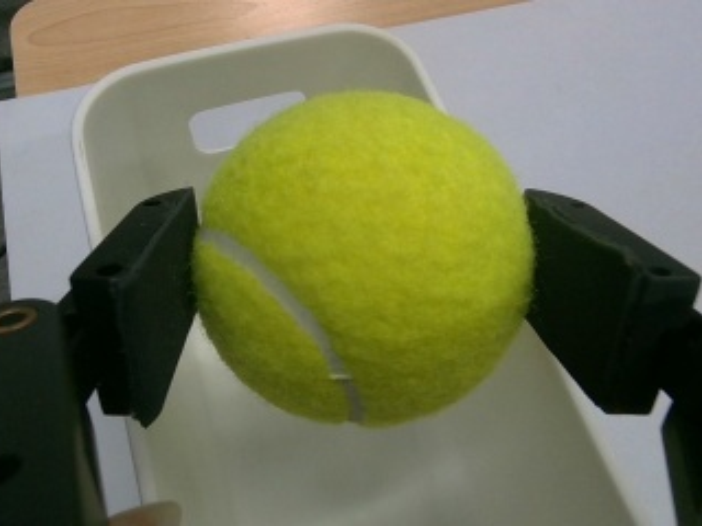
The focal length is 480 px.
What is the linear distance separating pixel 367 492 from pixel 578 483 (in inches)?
3.61

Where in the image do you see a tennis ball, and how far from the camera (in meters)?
[360,257], 0.061 meters

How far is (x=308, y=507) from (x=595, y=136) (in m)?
0.229

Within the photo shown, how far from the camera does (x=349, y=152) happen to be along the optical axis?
6.4 cm

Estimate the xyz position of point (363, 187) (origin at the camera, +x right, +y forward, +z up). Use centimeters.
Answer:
(0.1, 6.2, 1.0)

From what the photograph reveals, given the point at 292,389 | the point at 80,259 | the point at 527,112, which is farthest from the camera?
the point at 527,112

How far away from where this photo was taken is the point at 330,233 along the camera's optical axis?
6.2 centimetres

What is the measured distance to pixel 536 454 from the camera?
12.7 centimetres

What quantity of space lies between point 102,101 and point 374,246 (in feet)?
0.373

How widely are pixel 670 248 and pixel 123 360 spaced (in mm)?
250

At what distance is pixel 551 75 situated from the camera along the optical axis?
0.888 feet

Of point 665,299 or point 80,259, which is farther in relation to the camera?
point 80,259

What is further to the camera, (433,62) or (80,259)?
(433,62)

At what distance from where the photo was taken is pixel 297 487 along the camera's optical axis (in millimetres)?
180

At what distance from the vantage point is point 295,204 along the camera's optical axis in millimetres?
63

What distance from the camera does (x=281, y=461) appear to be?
0.183 m

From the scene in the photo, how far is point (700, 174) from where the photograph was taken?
0.830ft

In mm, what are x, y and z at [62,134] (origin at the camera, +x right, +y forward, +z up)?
(-146, 232, 65)
